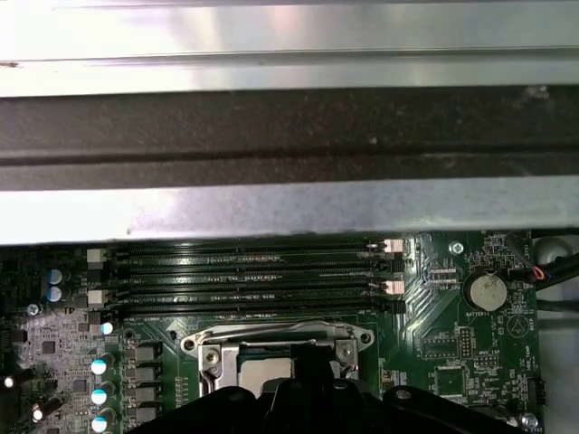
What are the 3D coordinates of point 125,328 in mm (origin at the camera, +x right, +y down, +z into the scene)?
(-88, 57, 190)

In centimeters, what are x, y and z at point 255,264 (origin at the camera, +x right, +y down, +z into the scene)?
(-1.8, 2.3, 19.1)

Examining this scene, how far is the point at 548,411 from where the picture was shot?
20.6 centimetres

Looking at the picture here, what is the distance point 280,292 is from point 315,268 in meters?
0.022

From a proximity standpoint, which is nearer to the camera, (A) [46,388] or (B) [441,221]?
(B) [441,221]

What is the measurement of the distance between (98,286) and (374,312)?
14.2 cm

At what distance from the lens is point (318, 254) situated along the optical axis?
0.192 m

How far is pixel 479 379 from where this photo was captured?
0.632ft

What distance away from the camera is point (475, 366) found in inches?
7.59

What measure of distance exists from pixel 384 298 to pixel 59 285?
169 millimetres

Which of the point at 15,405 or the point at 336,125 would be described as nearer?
the point at 336,125

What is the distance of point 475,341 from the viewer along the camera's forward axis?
0.635ft

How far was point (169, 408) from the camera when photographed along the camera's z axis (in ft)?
0.615

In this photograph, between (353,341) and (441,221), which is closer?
(441,221)

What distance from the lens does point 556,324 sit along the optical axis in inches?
8.28

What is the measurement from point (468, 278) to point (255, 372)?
0.406 feet

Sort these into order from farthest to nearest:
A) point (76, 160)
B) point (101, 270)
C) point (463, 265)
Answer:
point (463, 265), point (101, 270), point (76, 160)

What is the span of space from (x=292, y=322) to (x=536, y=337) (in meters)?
0.135

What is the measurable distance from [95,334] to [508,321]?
22.3 cm

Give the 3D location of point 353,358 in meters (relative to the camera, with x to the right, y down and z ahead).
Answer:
(0.033, 0.072, 0.186)

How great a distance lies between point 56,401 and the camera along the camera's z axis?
0.185m

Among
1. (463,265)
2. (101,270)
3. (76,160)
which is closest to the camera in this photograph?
(76,160)

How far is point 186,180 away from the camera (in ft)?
0.148
